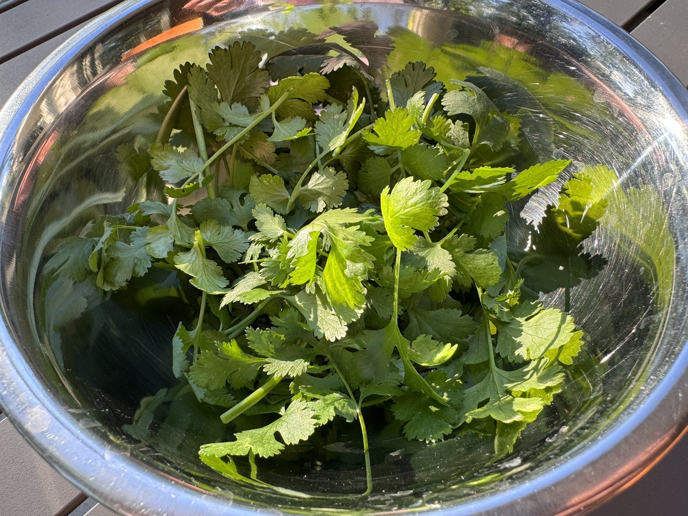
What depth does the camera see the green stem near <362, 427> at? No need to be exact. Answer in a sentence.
The depth is 23 cm.
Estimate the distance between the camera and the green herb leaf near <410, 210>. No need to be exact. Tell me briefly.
Approximately 23 cm.
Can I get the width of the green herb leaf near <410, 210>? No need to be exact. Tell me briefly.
Looks like 2 cm.
